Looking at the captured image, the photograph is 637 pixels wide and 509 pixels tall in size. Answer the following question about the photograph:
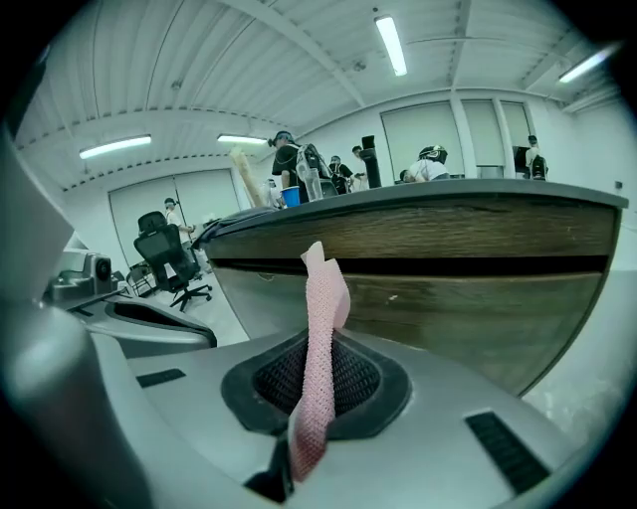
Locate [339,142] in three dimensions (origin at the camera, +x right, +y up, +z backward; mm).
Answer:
(456, 2649, -3077)

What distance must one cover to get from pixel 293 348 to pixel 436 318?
15.7 centimetres

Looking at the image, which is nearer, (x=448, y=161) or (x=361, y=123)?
(x=448, y=161)

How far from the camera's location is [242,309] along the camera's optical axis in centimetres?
38.3

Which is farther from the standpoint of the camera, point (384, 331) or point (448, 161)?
point (448, 161)

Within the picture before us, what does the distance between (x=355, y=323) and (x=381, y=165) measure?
11.932 ft

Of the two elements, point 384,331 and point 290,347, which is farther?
point 384,331

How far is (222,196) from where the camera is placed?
148.51 inches

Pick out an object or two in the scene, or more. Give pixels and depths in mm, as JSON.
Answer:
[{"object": "pink cloth", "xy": [318, 369], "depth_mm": 82}, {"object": "wooden cabinet doors", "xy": [448, 299], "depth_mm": 123}]

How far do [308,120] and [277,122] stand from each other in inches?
29.71

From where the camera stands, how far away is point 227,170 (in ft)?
12.31

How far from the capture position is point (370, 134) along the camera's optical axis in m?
2.71

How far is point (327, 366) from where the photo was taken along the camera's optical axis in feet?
0.27

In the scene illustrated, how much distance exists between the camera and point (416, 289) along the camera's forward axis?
138mm

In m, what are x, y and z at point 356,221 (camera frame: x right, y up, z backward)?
(0.034, 0.031, -0.139)

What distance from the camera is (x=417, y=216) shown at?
11.1 cm

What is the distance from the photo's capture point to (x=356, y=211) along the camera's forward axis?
0.445 feet

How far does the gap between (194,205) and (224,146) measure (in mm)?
1721
